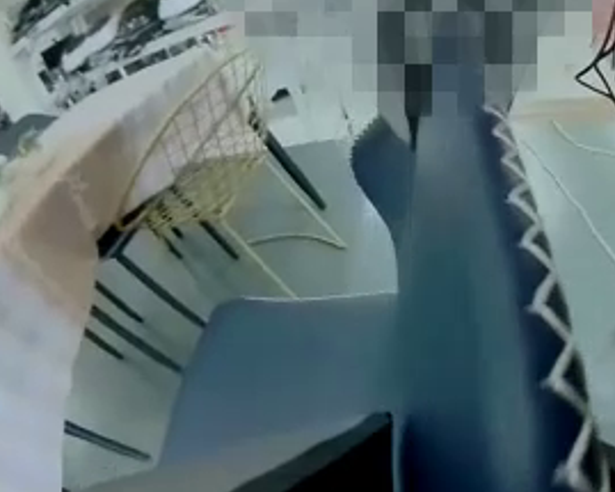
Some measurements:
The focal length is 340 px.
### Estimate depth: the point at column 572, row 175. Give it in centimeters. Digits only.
106.2

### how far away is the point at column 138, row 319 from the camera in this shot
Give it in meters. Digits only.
1.479

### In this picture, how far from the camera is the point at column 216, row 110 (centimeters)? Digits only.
98.3

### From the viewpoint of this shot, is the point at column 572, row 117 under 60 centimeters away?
No.

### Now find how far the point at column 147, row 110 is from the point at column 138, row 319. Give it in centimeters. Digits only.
99.2

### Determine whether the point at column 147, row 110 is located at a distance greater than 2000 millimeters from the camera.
No.

